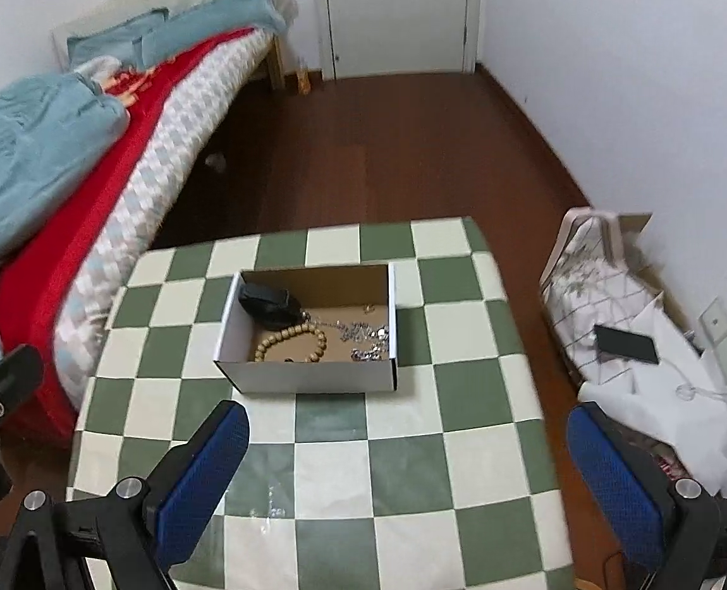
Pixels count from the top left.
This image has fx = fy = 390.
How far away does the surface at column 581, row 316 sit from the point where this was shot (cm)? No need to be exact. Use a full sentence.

From the lens, the surface at column 581, row 316 is about 71 centimetres away.

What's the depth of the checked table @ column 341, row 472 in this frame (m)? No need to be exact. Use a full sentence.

The checked table @ column 341, row 472 sits 0.36 metres from the camera.

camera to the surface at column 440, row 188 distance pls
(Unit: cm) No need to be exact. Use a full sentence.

Seen from the camera, the surface at column 440, row 188 lies at a depth of 135 centimetres.

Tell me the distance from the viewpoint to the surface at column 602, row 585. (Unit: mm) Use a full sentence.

From where the picture was taken, the surface at column 602, row 585 is about 528 millimetres away.

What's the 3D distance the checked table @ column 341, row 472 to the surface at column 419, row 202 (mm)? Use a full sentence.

The real-world distance between the checked table @ column 341, row 472 and the surface at column 419, row 202 is approximately 1093 millimetres.

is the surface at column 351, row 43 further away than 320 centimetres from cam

nope

